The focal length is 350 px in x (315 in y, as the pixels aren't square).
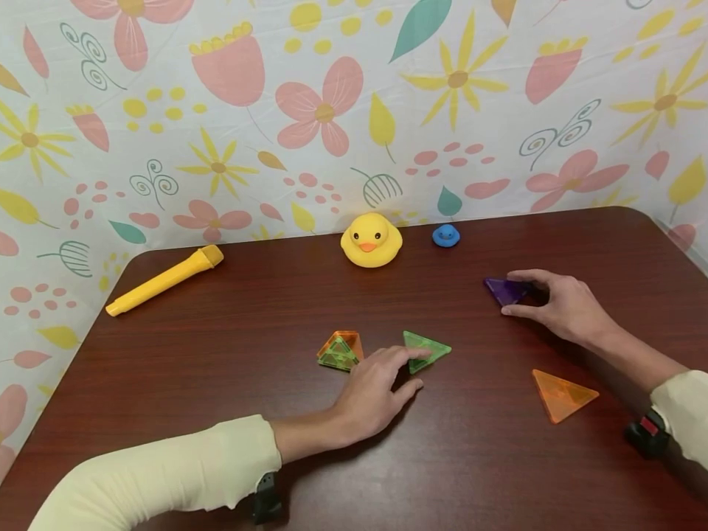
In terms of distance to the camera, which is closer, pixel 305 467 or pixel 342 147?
pixel 305 467

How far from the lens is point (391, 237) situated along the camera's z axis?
0.61m

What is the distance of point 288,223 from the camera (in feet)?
2.20

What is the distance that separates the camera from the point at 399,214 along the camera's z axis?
2.221ft

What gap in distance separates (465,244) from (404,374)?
0.29 m

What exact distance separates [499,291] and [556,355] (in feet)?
0.41

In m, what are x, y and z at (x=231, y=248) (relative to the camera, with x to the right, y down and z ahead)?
(-0.262, -0.040, 0.730)

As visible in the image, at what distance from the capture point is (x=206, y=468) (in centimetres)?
32.4

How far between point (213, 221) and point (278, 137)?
0.828 feet

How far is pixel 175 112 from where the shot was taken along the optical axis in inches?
18.15

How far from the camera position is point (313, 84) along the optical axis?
17.56 inches

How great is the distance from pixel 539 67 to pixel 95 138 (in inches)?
24.57

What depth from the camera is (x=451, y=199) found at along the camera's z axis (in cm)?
63.9

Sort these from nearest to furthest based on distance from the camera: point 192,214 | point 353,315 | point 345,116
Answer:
point 345,116 → point 353,315 → point 192,214

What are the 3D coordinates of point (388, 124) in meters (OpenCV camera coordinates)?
(0.048, -0.225, 0.512)

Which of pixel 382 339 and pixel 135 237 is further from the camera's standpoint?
pixel 135 237

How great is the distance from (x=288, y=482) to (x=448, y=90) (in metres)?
0.58

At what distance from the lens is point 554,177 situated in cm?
61.1

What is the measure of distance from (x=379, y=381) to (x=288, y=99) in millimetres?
415

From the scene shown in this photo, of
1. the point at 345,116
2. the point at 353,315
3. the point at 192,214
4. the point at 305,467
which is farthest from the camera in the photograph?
the point at 192,214

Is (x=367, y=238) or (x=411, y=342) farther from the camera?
(x=367, y=238)

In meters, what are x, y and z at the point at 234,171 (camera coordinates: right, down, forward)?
(-0.194, -0.169, 0.551)

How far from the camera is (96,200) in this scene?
0.61 m
